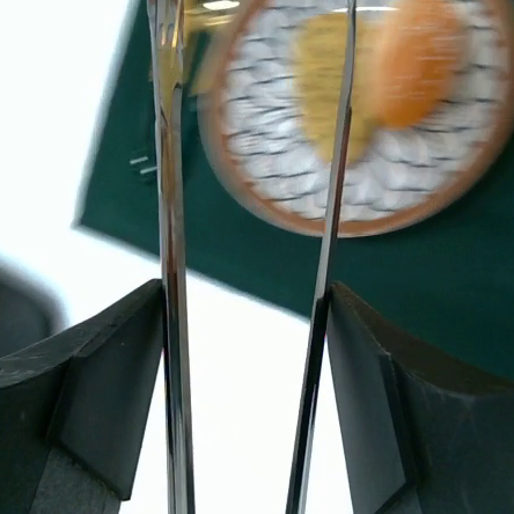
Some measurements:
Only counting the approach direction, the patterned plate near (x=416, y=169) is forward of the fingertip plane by 5.6 in.
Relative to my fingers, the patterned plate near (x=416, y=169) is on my right.
